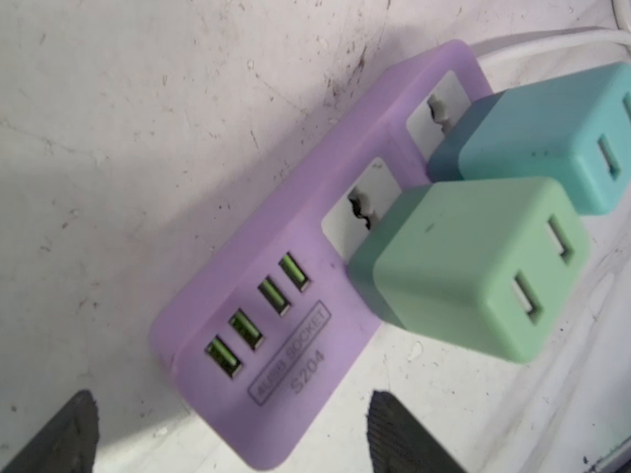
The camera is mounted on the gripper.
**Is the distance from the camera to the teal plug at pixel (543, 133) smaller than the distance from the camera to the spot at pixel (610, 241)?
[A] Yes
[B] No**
A

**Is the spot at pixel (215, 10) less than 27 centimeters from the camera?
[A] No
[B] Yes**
B

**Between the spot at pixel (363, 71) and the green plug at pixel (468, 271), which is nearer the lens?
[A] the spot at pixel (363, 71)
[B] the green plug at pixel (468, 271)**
B

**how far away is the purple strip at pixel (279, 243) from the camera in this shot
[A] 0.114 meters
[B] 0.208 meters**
A

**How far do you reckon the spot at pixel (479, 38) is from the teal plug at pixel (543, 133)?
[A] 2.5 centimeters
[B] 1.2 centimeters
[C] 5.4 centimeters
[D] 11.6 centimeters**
D

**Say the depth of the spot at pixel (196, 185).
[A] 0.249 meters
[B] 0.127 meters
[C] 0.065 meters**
B

